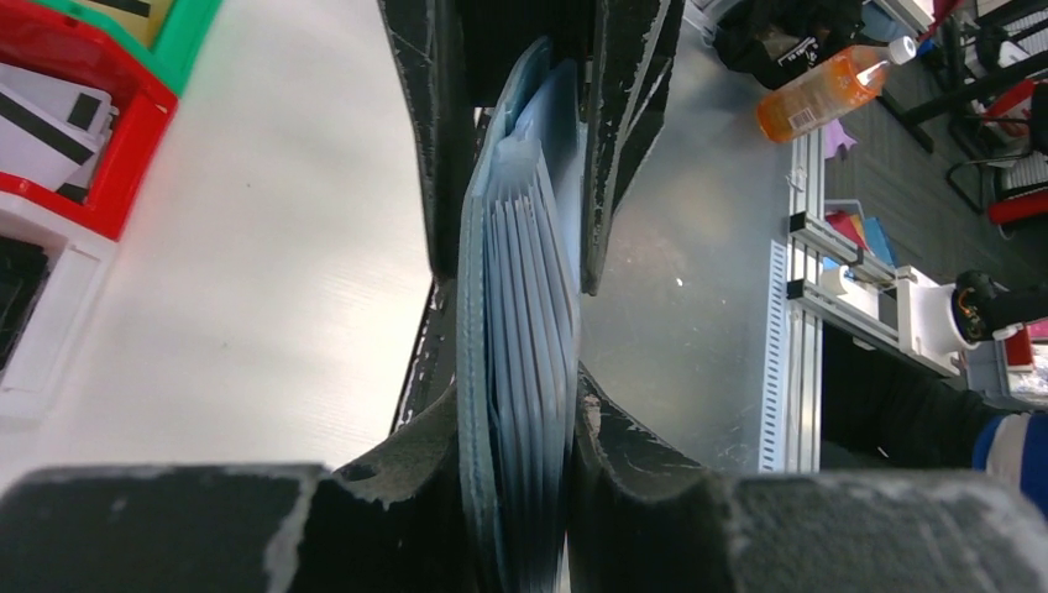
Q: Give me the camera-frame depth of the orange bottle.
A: 0.718 m.
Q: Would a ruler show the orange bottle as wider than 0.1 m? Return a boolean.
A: False
